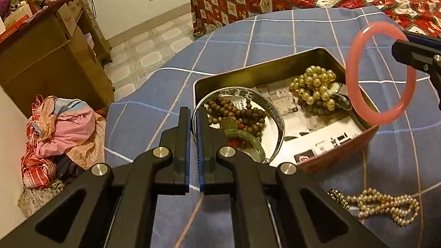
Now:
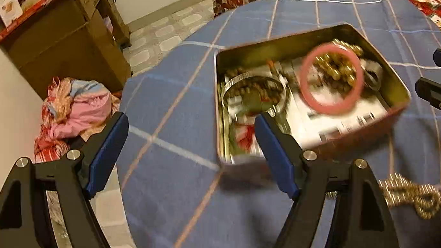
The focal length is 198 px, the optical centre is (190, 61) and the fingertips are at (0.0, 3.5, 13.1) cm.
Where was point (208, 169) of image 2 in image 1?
[192, 189]
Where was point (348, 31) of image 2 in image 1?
[322, 55]
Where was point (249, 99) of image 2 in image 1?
[226, 125]
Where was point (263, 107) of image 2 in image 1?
[239, 133]
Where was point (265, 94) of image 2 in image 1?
[242, 120]
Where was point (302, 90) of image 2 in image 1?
[277, 114]
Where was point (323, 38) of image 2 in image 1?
[297, 63]
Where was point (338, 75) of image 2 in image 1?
[312, 100]
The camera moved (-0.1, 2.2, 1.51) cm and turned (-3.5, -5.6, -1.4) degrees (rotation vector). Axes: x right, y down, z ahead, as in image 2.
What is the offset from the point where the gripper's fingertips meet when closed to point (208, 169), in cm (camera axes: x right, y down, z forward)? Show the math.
Same point in image 1: (192, 189)
Lens distortion: too large to triangulate
Depth ~ 17.3 cm
Right of the camera ~ 1.8 cm
Down from the camera ~ 10.6 cm
Offset = (right, down, depth) - fingertips = (1.8, 10.6, 17.3) - (0.0, 3.5, 13.1) = (1.8, 7.1, 4.2) cm
Between the fingers? no
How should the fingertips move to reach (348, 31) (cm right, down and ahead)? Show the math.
Same point in image 1: (322, 55)
Lens distortion: too large to triangulate
Depth ~ 20.6 cm
Right of the camera ~ 21.6 cm
Down from the camera ~ -4.1 cm
Offset = (right, down, depth) - fingertips = (21.6, -4.1, 20.6) - (0.0, 3.5, 13.1) = (21.6, -7.6, 7.5) cm
Between the fingers? no
